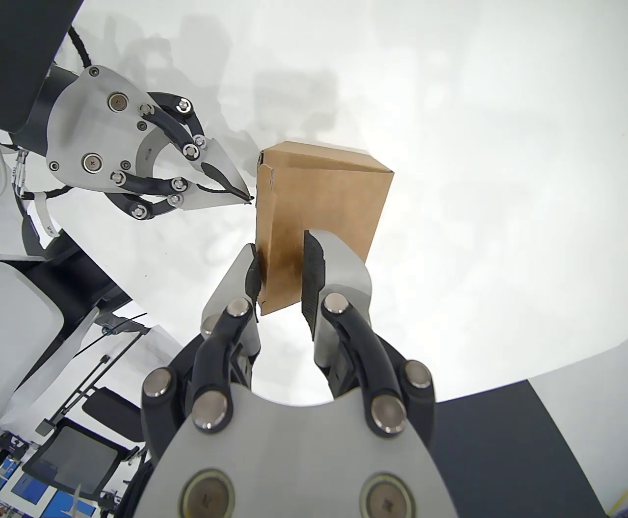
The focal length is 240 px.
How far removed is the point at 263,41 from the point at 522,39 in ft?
0.65

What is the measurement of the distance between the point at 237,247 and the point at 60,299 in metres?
0.56

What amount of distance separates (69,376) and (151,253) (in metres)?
2.43

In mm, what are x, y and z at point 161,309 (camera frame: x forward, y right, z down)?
(329, -199, 84)

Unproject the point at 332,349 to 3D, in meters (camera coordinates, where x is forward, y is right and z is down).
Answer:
(0.085, 0.010, 0.036)

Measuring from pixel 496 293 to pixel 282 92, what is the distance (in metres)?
0.31

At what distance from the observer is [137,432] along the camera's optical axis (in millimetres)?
1131

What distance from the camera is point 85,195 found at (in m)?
0.26

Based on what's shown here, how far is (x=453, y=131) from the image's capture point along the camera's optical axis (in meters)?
0.19

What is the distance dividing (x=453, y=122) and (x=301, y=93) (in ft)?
0.42

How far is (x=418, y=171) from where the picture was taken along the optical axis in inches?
8.18

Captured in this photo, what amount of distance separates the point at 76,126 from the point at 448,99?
10.11 inches

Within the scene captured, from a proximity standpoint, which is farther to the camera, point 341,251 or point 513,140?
point 513,140

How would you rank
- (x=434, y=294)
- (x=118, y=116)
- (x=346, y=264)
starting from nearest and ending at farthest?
(x=346, y=264) → (x=118, y=116) → (x=434, y=294)

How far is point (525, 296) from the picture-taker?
254 mm

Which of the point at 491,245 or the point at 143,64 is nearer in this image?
the point at 143,64

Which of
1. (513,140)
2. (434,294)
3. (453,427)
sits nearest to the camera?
(513,140)

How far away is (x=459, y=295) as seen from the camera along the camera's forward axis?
26.3cm

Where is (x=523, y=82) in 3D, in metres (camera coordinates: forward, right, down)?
(0.166, 0.175, -0.132)

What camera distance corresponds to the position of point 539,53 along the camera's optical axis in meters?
0.15

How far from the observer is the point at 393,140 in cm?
19.8

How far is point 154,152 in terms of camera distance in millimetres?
159
